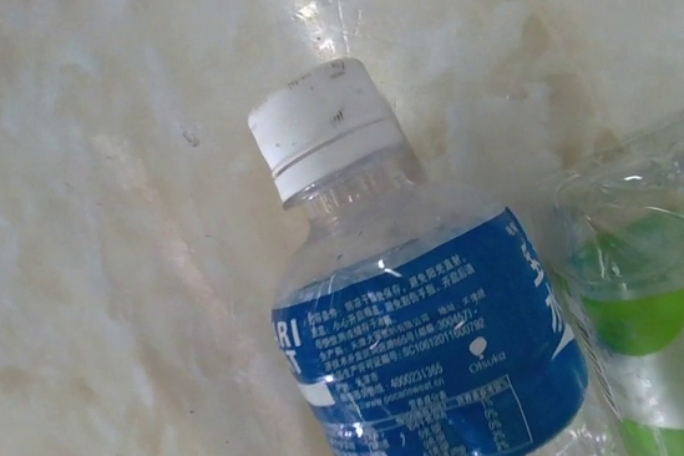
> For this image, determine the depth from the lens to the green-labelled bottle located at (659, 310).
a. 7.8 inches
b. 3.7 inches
b. 3.7 inches
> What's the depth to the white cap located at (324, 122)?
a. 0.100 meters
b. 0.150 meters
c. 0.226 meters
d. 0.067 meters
a. 0.100 meters
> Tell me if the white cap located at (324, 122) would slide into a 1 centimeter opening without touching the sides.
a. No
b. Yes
a. No
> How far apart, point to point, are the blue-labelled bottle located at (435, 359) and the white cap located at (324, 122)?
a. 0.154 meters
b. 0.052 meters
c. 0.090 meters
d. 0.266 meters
b. 0.052 meters
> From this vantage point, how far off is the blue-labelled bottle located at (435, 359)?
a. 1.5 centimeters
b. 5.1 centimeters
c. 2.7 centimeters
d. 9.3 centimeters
d. 9.3 centimeters
